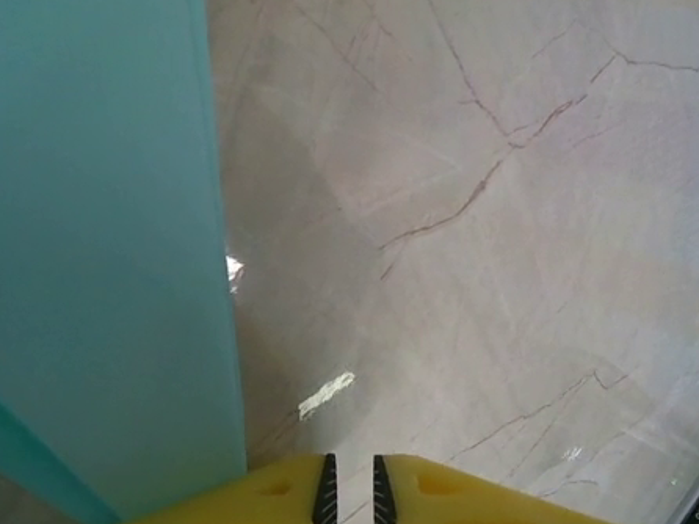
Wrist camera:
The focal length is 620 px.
**Question:** Figure out whether point (477, 140) or point (13, 435) is nearer the camera.
A) point (477, 140)
B) point (13, 435)
**Answer:** B

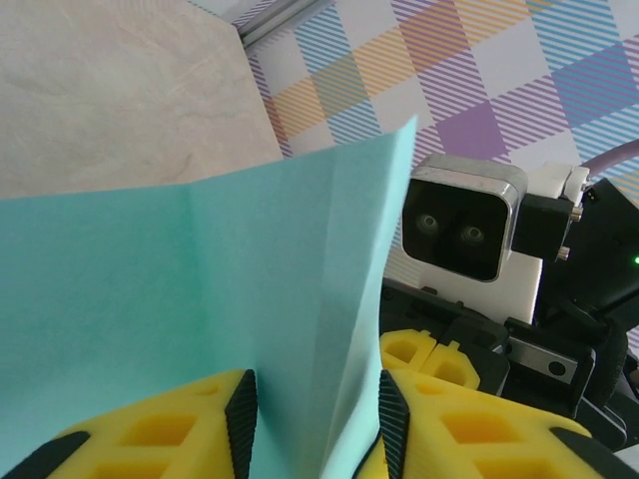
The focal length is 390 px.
**Question:** Figure out whether point (524, 338) or point (91, 171) is nearer the camera.
A) point (91, 171)
B) point (524, 338)
**Answer:** B

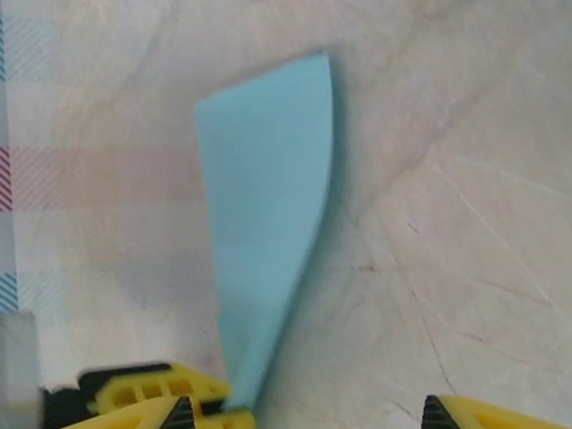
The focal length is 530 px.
**Question:** Figure out whether point (467, 346) or point (220, 278) is nearer the camera.
A) point (467, 346)
B) point (220, 278)
**Answer:** A

